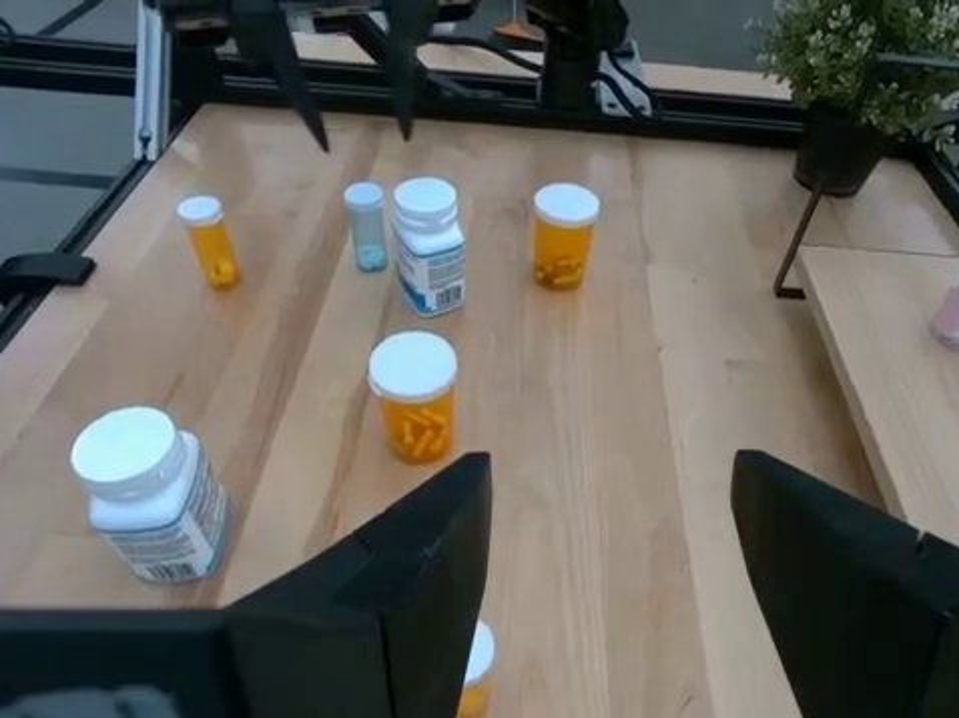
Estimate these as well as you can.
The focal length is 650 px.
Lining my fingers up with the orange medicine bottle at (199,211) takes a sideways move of 23.6 centimetres left.
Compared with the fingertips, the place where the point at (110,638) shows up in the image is lower.
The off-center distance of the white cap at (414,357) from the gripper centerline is 8.0 centimetres left.
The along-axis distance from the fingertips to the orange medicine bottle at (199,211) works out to 32.7 centimetres.
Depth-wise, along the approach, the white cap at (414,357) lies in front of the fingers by 22.0 centimetres.
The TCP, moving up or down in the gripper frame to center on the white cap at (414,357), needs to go 6.0 centimetres down.
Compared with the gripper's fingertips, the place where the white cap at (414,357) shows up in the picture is higher.
